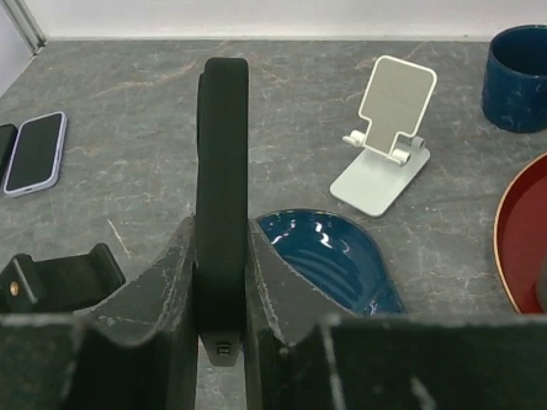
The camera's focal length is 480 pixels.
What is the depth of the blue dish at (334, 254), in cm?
45.8
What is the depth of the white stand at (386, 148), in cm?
48.3
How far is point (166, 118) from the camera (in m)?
0.691
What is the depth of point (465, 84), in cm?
60.1
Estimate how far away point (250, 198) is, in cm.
55.8
